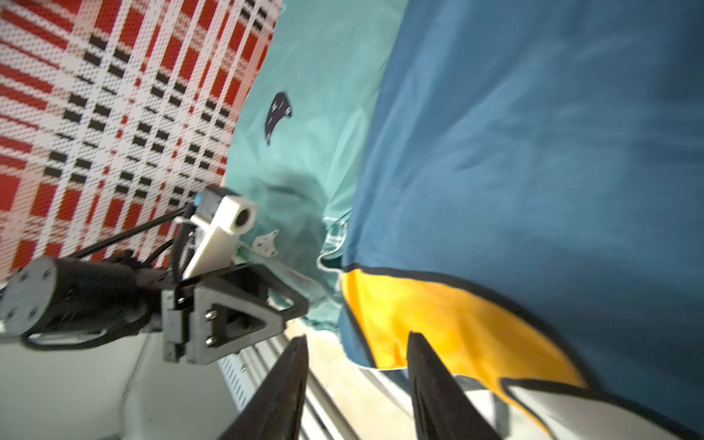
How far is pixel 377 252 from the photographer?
180 millimetres

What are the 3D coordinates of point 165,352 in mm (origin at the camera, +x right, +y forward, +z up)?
(-160, 212, -108)

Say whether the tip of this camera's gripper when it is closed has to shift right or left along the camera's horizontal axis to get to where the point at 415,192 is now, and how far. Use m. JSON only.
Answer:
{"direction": "right", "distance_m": 0.040}

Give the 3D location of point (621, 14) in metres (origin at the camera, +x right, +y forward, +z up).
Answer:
(0.104, 0.094, 0.072)

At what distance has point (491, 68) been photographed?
13.7cm

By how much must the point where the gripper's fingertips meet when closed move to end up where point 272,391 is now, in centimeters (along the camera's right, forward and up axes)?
(-2.2, -2.7, 0.6)

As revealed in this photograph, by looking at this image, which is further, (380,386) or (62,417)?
(62,417)

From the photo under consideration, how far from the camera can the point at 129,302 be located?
231 millimetres

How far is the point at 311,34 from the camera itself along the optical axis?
1.077 feet

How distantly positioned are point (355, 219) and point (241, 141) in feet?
0.972

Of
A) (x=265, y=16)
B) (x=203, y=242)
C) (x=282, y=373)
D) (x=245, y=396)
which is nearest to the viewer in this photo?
(x=282, y=373)

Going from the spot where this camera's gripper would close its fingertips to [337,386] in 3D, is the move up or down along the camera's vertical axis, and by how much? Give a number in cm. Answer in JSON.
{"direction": "down", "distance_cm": 13.3}

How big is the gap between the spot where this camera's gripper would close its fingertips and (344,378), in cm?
22.6

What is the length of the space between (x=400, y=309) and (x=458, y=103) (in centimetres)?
12.6

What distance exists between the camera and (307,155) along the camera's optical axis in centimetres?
28.4

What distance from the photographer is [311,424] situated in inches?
11.43

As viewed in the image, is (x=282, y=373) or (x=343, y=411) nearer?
(x=282, y=373)

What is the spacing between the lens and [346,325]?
8.42 inches

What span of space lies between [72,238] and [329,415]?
64.0 cm

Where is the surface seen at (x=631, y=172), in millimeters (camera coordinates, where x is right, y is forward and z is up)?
(103, 90, 15)

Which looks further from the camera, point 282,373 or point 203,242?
point 203,242

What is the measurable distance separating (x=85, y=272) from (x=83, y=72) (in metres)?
0.467

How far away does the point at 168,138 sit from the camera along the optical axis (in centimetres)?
57.9

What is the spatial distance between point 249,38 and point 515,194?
2.433ft

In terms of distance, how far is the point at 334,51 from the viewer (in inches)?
10.83

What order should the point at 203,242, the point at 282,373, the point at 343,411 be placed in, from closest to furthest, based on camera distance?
the point at 282,373, the point at 203,242, the point at 343,411

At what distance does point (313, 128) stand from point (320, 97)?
0.033m
